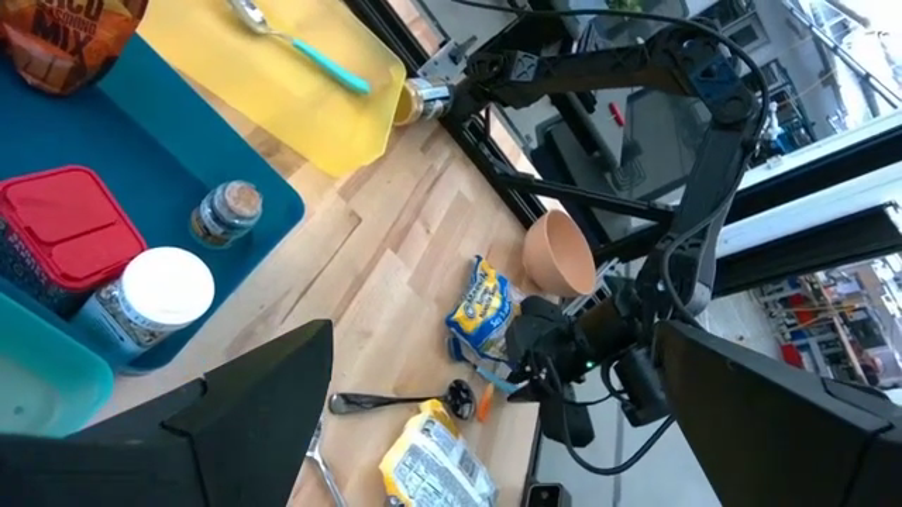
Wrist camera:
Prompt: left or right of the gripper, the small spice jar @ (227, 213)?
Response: Left

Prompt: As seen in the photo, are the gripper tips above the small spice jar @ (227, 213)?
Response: No

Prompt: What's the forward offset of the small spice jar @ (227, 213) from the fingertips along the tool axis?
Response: 9.4 inches

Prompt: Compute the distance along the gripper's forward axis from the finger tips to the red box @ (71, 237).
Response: 5.3 inches

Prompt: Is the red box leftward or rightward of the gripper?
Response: Left

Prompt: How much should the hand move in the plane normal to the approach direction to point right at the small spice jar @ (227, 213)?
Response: Left by 7.2 inches; down by 1.2 inches

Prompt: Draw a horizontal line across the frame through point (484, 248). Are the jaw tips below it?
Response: Yes

